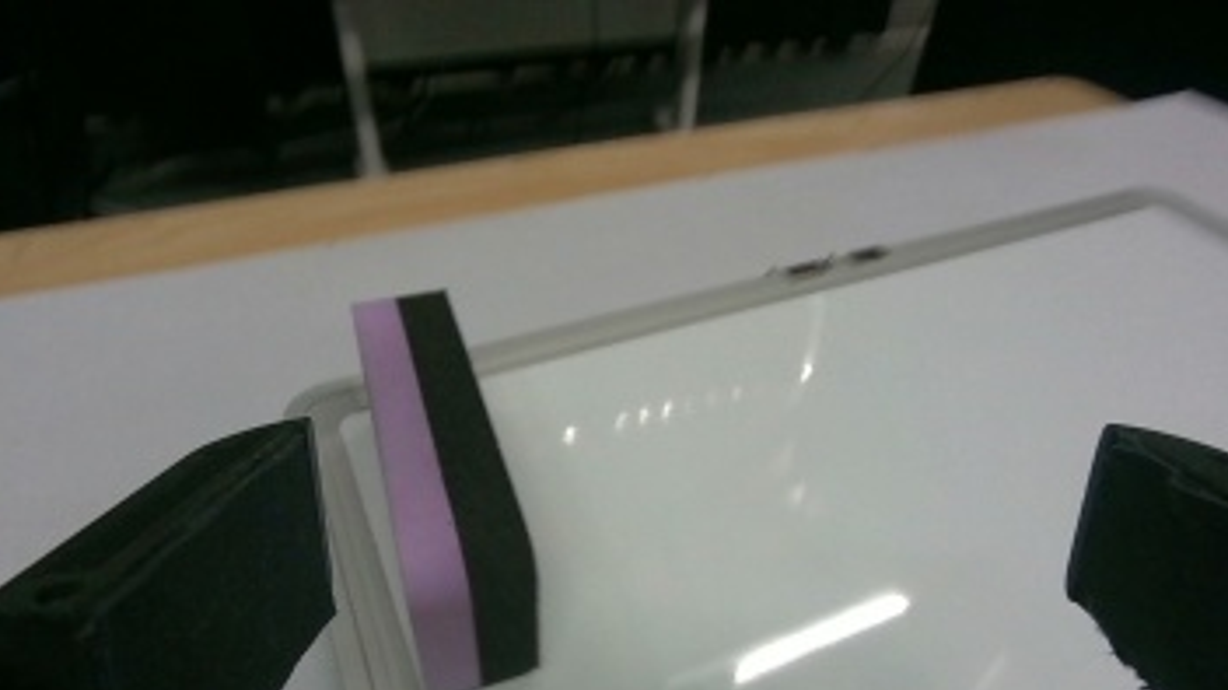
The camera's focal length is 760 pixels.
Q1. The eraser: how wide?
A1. 2.5cm or so.

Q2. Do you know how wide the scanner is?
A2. I don't see any scanner in this image.

